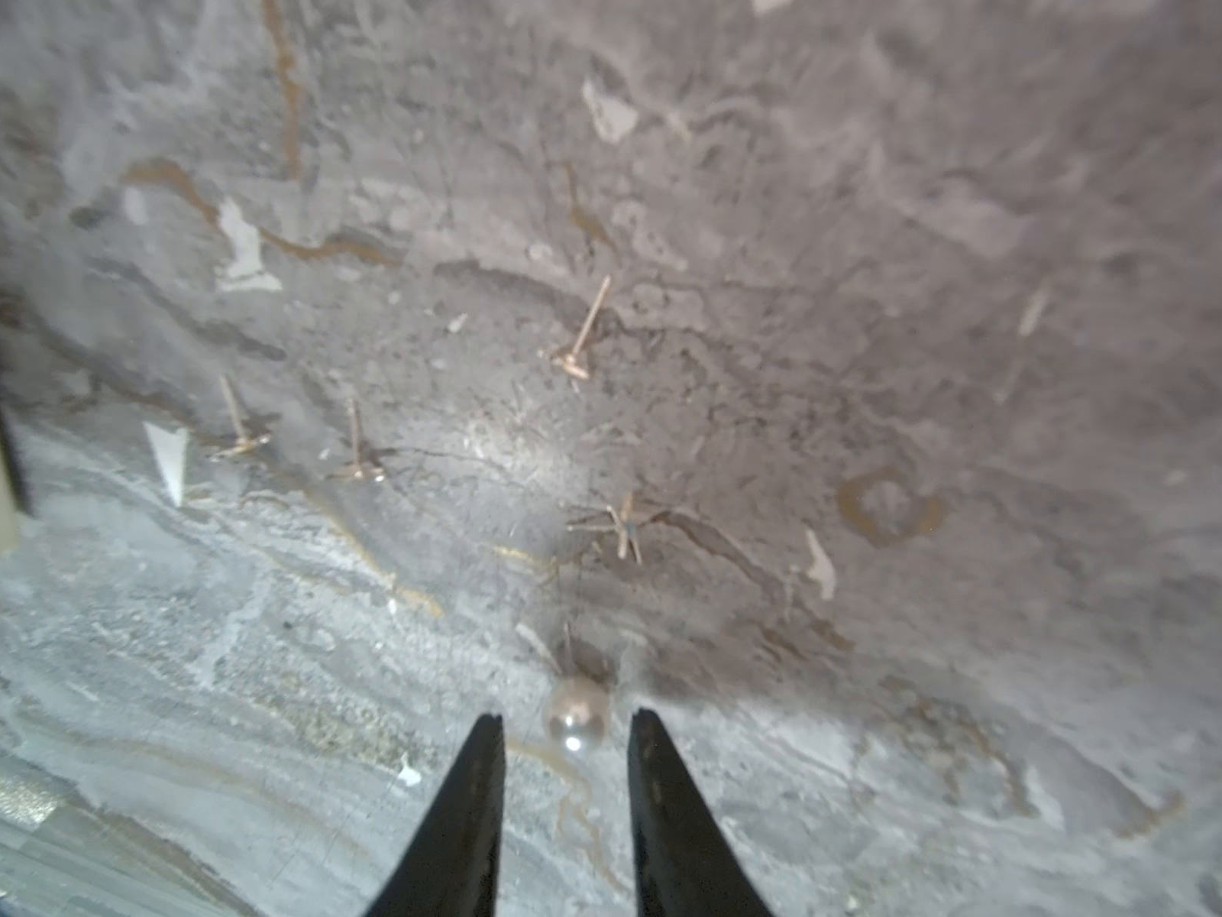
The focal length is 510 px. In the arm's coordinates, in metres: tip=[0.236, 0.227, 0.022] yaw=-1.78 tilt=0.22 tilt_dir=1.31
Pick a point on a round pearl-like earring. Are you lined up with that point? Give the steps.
Round pearl-like earring: pixel (578, 708)
Spot straight below the gripper: (586, 698)
Offset right in the picture ≈ -0.002 m
Offset up in the picture ≈ -0.002 m
Picture right, in the arm's axes = (cos(yaw), sin(yaw)) = (cos(-1.78), sin(-1.78)) = (-0.208, -0.978)
Picture up, in the arm's axes = (-sin(yaw), cos(yaw)) = (0.978, -0.208)
Move = offset right × picture right + offset up × picture up = -0.002 × (-0.208, -0.978) + (-0.002) × (0.978, -0.208) = (-0.002, 0.002) m
Goal = tip + move = (0.236, 0.227) + (-0.002, 0.002) = (0.234, 0.229) m
Length of the move = √((-0.002)² + 0.002²) = 0.003 m
Lined up (within 0.02 m)? 0.003 < 0.02, so yes
